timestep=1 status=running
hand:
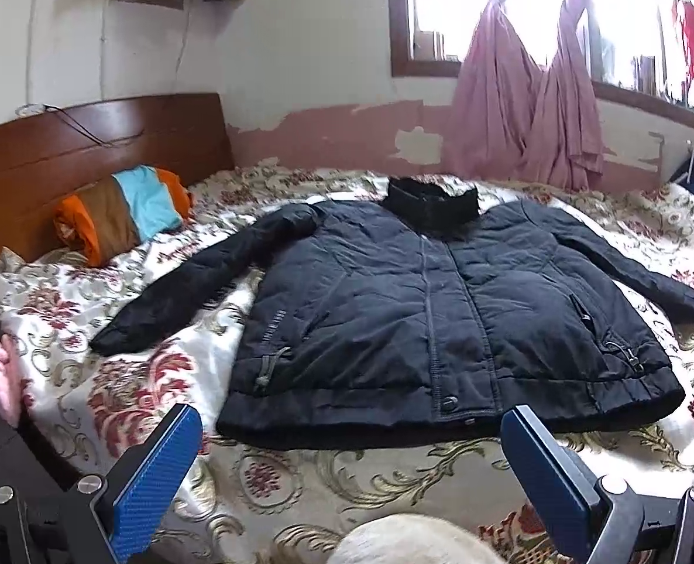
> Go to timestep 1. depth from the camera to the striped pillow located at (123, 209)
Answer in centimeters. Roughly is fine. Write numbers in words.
Ninety-seven centimetres.
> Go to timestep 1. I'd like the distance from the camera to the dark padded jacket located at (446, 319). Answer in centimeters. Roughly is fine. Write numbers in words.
Thirty-five centimetres.
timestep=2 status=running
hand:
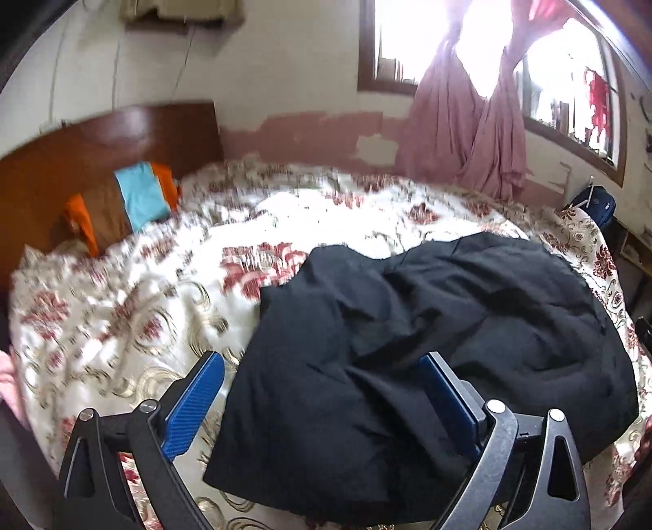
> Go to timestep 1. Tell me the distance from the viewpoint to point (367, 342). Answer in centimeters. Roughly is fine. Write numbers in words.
Thirty-one centimetres.
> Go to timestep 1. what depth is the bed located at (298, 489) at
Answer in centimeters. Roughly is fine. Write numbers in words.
Twenty-five centimetres.
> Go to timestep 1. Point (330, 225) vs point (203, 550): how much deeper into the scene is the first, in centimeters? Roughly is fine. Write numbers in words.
Thirty-eight centimetres.
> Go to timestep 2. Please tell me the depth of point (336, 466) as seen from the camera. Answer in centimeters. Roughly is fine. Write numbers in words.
Thirteen centimetres.
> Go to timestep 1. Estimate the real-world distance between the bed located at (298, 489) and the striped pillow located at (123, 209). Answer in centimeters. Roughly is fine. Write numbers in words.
One hundred six centimetres.
